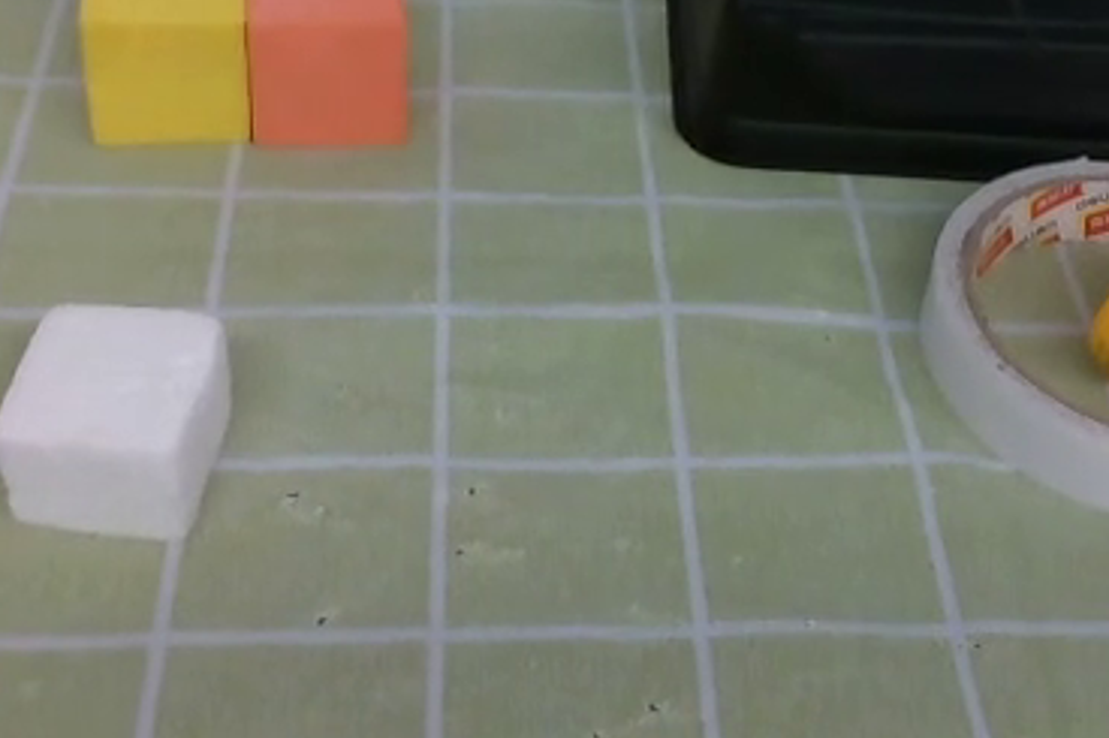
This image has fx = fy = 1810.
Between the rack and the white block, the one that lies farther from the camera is the rack.
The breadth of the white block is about 4 centimeters.
